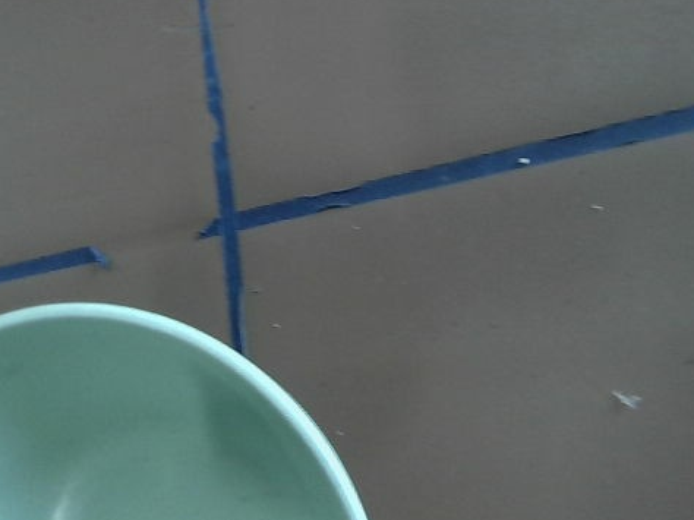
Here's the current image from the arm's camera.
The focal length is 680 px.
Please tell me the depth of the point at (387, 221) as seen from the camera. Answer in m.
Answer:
0.316
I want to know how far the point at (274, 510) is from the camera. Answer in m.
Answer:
0.185
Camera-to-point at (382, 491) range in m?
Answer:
0.306
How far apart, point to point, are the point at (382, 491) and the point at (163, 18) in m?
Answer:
0.276
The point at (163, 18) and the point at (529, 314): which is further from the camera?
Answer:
point at (163, 18)
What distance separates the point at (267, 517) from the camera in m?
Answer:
0.186
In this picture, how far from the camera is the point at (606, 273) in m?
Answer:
0.280
